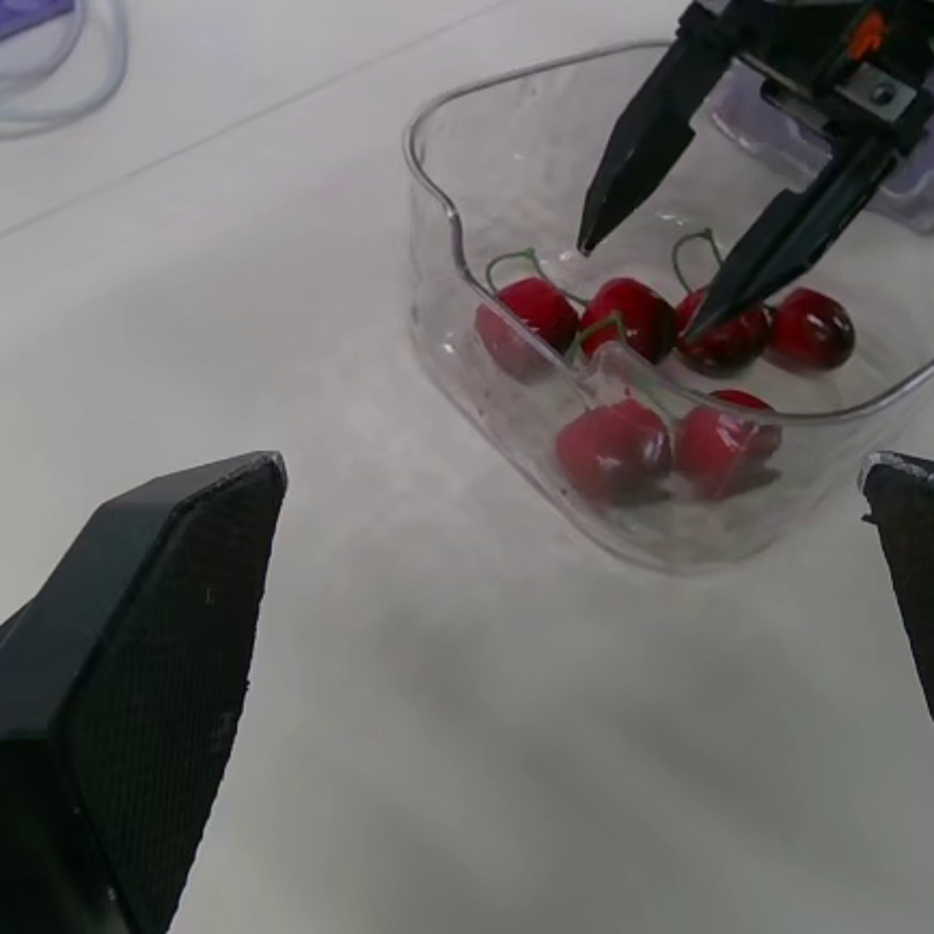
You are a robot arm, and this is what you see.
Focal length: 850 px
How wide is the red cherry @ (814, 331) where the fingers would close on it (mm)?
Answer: 26 mm
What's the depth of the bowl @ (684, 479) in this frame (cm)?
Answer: 23.1 cm
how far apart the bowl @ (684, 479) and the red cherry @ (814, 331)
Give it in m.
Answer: 0.088 m
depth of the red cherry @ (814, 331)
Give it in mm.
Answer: 283 mm
